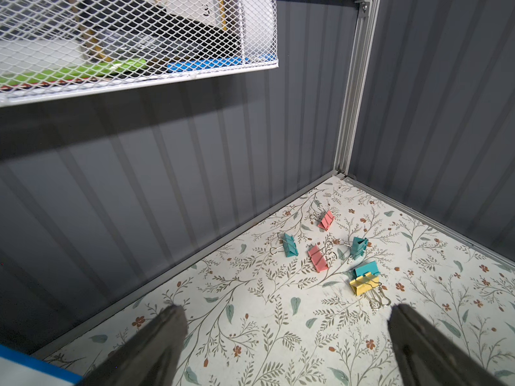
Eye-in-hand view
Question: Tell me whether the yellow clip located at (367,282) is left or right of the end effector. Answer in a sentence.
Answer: To bring the tool in line with the yellow clip located at (367,282), nudge it right.

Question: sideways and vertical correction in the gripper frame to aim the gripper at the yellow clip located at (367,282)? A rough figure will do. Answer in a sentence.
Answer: The sideways and vertical offset from the gripper's axis to the yellow clip located at (367,282) is 15 cm to the right and 24 cm down.

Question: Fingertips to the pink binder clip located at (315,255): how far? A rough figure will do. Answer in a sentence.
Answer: The straight-line distance between the gripper tips and the pink binder clip located at (315,255) is 39 cm.

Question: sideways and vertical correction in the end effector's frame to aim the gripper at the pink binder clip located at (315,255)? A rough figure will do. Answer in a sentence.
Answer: To center the pink binder clip located at (315,255) on the tool axis, the gripper moves 7 cm to the right and 24 cm down.

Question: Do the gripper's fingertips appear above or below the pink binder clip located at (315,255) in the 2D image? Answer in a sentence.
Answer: The gripper's fingertips appear below the pink binder clip located at (315,255) in the 2D image.

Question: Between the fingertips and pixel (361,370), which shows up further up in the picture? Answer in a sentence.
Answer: In the picture, the fingertips appear further up.

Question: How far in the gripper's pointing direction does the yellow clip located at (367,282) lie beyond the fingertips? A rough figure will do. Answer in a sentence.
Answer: The gripper's remaining advance to be level with the yellow clip located at (367,282) is 23 cm.

